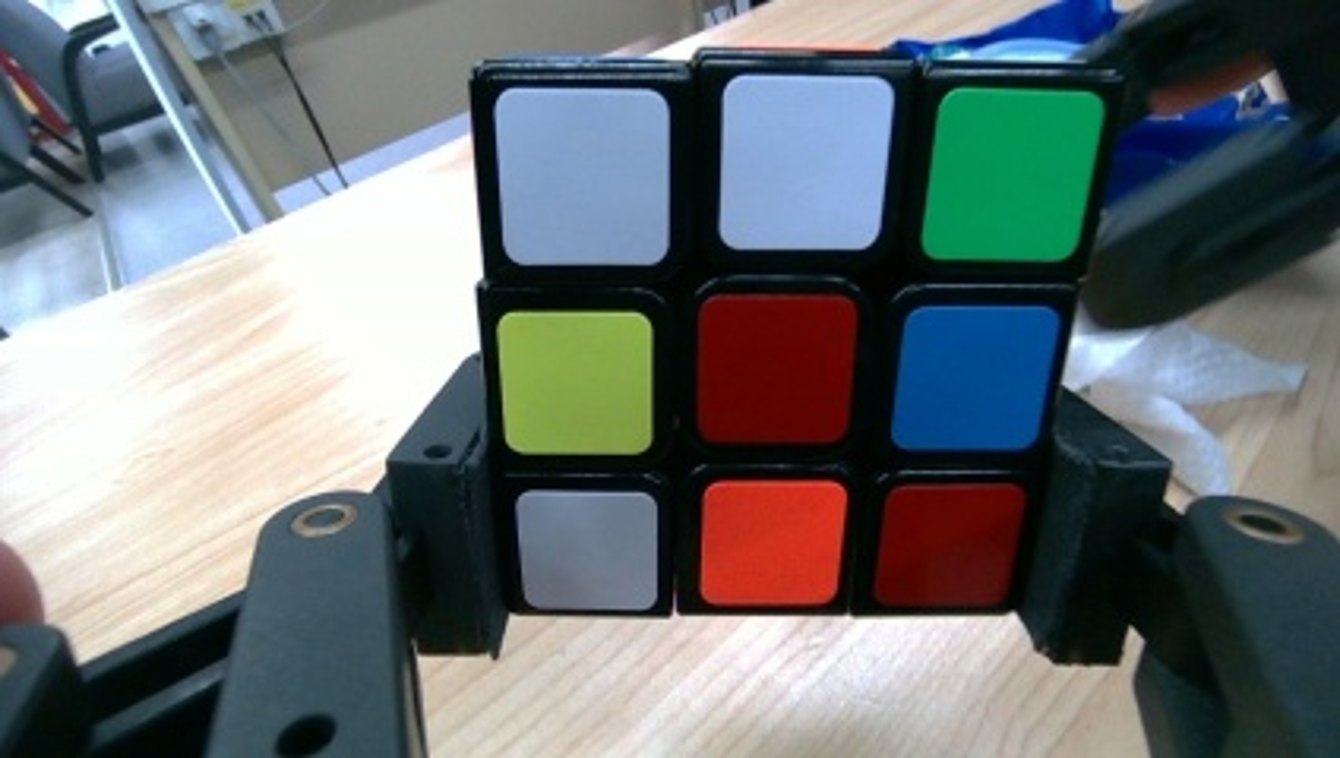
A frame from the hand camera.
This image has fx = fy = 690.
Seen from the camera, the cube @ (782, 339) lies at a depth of 0.074 meters.
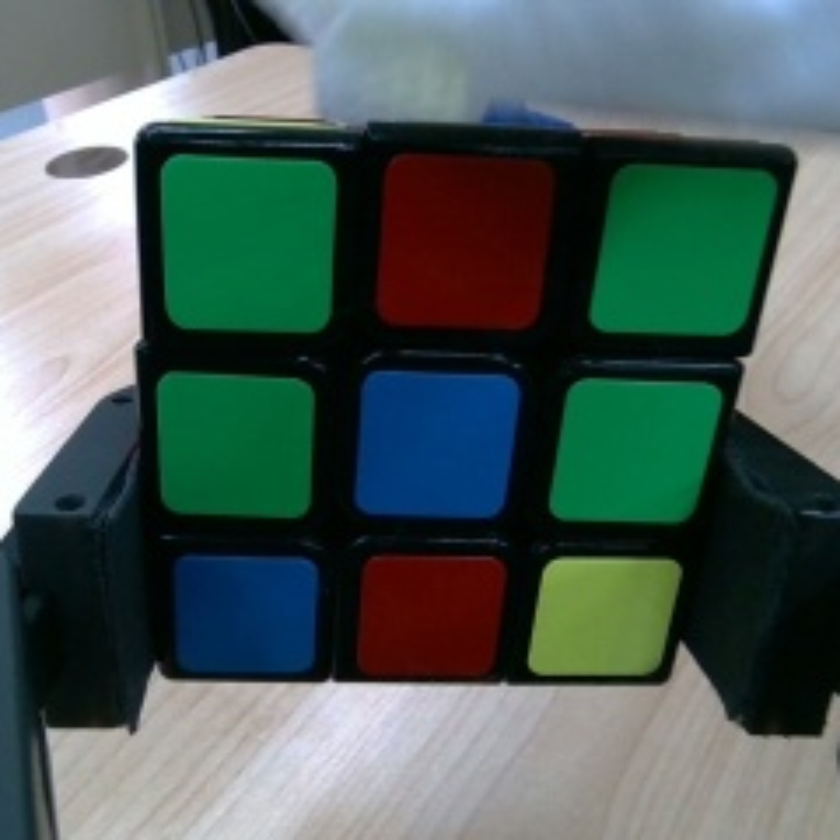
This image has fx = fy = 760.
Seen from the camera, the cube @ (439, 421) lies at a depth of 0.079 meters.
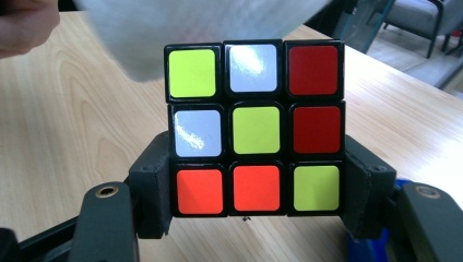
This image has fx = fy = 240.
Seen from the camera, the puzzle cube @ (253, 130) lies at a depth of 0.079 meters.
